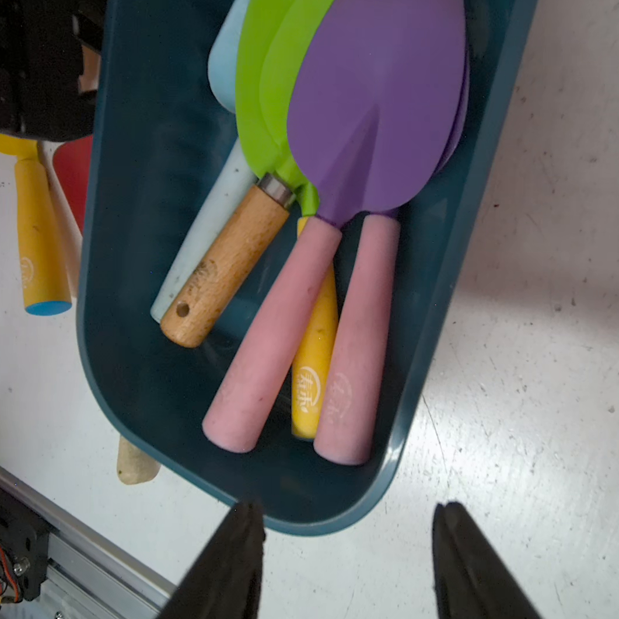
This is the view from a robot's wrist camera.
1. Direction check: does moving the purple shovel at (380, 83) to the dark teal storage box at (161, 129) mean going left or right in the image?
left
2. Considering the gripper fingers open to 0.43 inches, is the pink handle at (235, 418) too wide to fit between them? Write 1 for yes and 0 for no.
1
3. Hey, can you tell me if the wooden handle at (259, 219) is narrower than 0.3 inches? Write 1 for yes and 0 for no.
0
4. The dark teal storage box at (161, 129) is where the wooden handle at (259, 219) has to end up. Which way does it move, left or right?
left
5. With the pink handle at (235, 418) as the goal, is the required motion of the purple shovel to the left or to the right in the image?
left
